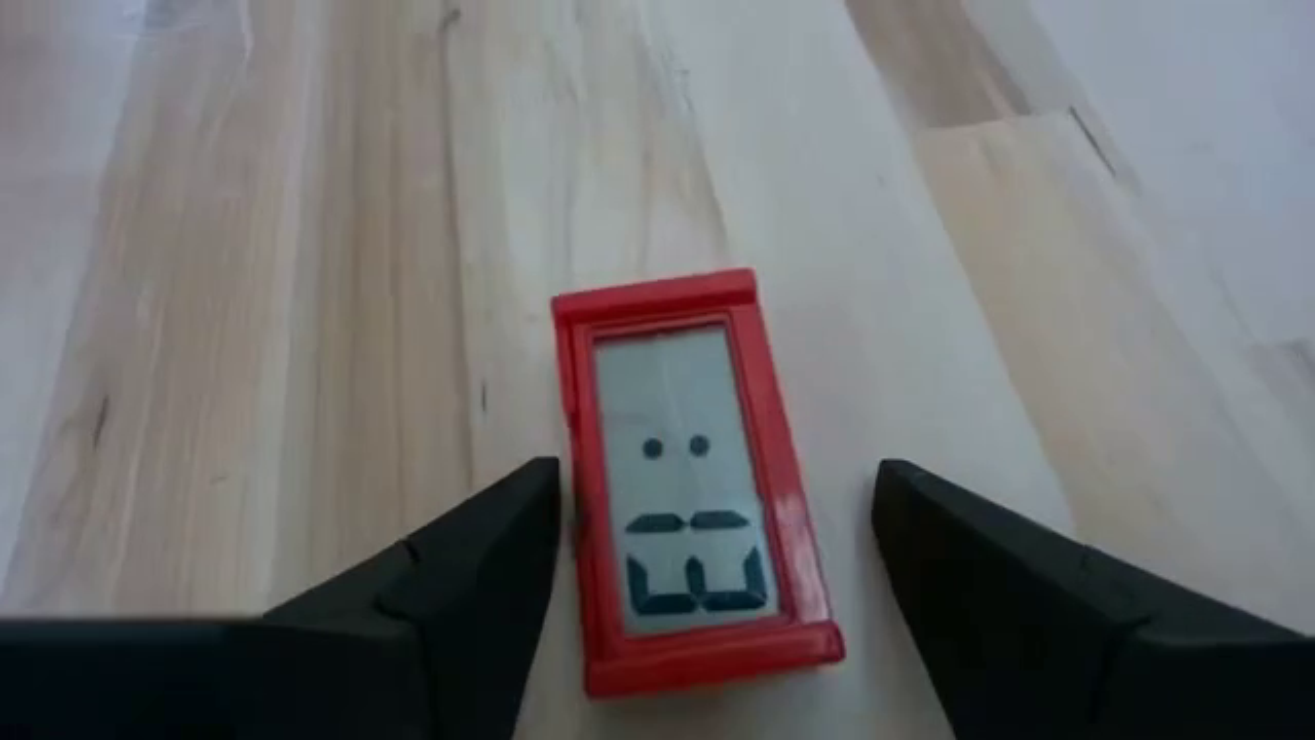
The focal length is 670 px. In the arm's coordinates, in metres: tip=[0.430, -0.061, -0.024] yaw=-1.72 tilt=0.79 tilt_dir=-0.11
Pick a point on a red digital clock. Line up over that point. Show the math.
Red digital clock: pixel (705, 609)
Spot straight below the gripper: (725, 488)
Error right in the image ≈ -0.004 m
Error up in the image ≈ -0.021 m
Image right, in the arm's axes = (cos(yaw), sin(yaw)) = (cos(-1.72), sin(-1.72)) = (-0.149, -0.989)
Image up, in the arm's axes = (-sin(yaw), cos(yaw)) = (0.989, -0.149)
Move = error right × image right + error up × image up = -0.004 × (-0.149, -0.989) + (-0.021) × (0.989, -0.149) = (-0.020, 0.007) m
Target = tip + move = (0.430, -0.061) + (-0.020, 0.007) = (0.410, -0.054) m
Distance to move = √((-0.020)² + 0.007²) = 0.021 m
Lined up before the move (within 0.02 m)? 0.021 ≥ 0.02, so no
